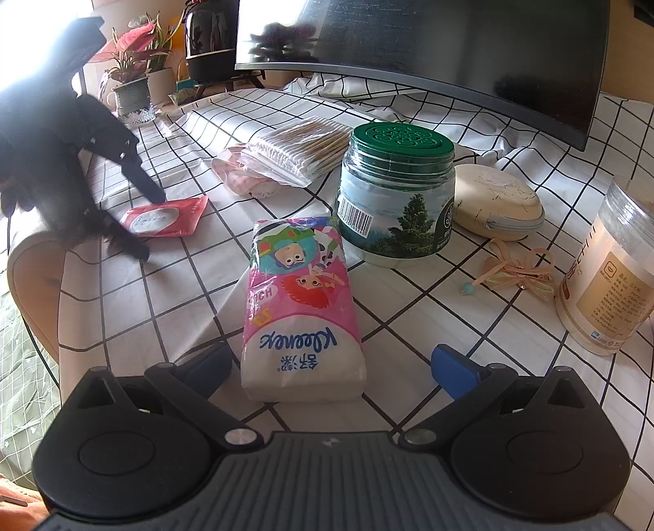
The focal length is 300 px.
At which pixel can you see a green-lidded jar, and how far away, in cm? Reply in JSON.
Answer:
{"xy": [397, 191], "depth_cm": 15.8}

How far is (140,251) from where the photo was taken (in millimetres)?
198

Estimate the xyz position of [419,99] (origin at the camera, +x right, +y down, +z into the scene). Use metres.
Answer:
(0.140, -0.273, 0.405)

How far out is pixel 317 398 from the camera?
0.127m

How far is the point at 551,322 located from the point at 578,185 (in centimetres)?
20.5

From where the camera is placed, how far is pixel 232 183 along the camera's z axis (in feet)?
0.854

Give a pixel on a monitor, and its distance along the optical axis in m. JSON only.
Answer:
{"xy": [449, 41], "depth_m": 0.252}

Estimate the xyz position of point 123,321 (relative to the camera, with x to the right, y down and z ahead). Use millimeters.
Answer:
(-133, 30, 163)

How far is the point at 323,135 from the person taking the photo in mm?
243

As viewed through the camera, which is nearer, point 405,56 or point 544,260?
point 544,260

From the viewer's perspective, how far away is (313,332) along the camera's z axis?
130 millimetres

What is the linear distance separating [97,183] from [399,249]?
419mm

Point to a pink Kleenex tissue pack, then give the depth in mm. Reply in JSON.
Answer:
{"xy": [302, 310], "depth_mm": 138}

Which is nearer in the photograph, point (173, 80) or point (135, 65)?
point (135, 65)

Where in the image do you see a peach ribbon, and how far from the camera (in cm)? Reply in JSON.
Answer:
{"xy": [519, 274], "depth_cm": 18.6}

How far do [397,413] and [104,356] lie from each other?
0.168 m

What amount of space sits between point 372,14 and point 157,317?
1.442ft

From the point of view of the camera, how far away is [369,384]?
14.0 centimetres

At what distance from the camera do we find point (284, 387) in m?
0.120

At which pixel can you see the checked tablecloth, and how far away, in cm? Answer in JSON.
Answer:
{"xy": [408, 326], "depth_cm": 16.4}

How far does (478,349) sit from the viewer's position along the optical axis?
0.150 metres

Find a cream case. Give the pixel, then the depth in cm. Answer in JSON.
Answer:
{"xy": [496, 201], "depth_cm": 20.3}

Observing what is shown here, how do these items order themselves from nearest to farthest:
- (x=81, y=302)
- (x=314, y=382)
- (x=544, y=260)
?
(x=314, y=382), (x=81, y=302), (x=544, y=260)
